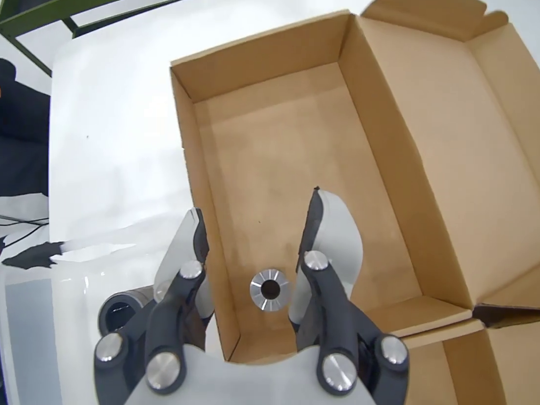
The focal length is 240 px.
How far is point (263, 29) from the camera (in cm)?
32.5
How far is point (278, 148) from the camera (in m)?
0.29
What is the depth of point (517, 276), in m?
0.20
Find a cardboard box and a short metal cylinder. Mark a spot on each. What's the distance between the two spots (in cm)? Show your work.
Cardboard box: pixel (417, 108), depth ~ 21.9 cm
Short metal cylinder: pixel (270, 291), depth ~ 21.7 cm
Offset across the image ~ 22.4 cm
Depth offset = 21.9 - 21.7 = 0.2 cm
Total distance = sqrt(offset across the image**2 + depth offset**2) = sqrt(22.4**2 + 0.2**2) = 22.4 cm
